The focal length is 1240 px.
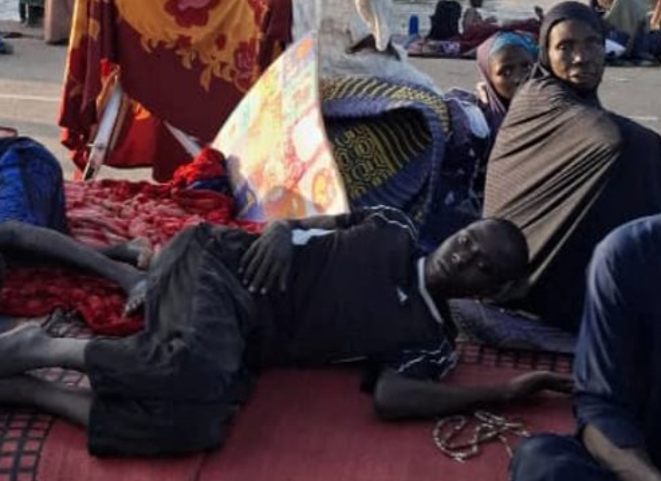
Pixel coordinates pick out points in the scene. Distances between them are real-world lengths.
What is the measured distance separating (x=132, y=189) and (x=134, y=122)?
1.35m

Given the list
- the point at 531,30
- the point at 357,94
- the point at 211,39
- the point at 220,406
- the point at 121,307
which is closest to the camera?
the point at 220,406

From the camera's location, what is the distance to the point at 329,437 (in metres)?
3.01

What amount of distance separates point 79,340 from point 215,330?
1.18 feet

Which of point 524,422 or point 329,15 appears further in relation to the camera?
point 329,15

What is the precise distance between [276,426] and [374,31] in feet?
10.1

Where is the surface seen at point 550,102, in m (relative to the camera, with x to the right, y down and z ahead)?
(0.64, -0.40, 3.65)

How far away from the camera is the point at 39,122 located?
858cm

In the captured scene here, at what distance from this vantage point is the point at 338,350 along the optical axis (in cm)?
329

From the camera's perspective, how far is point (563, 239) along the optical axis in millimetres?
3539

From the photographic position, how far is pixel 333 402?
3199mm

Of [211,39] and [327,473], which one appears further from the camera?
[211,39]

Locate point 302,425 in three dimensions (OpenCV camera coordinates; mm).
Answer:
(-70, 451, 3067)

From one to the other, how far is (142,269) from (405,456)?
1359mm

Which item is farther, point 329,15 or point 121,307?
point 329,15

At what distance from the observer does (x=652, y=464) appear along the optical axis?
7.95 ft

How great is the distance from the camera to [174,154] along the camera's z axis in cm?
654

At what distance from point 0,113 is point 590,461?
7.16m

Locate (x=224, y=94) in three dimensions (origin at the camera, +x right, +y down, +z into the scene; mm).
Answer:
(-553, -764, 6451)

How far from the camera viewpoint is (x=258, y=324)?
10.7 feet

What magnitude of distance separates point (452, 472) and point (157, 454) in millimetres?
678

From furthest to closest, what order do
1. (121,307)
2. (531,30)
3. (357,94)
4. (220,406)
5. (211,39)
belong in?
1. (531,30)
2. (211,39)
3. (357,94)
4. (121,307)
5. (220,406)

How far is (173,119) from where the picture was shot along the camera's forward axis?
647 centimetres
